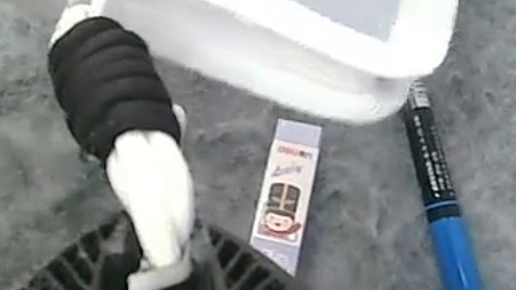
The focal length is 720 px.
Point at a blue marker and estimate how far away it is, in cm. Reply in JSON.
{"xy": [446, 229], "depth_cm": 24.0}
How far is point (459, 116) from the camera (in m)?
0.269
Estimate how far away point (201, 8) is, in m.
0.180
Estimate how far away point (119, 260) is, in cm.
11.6
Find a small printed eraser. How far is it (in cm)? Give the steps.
Position in the image: (286, 191)
Opposite edges: (259, 190), (309, 201)
Size in the image = sqrt((309 - 259)^2 + (201 - 190)^2) = 51 px
Physical size ≈ 1.7 cm
Depth = focal length * physical size / size in the image = 720 * 1.7 / 51 = 24.0 cm
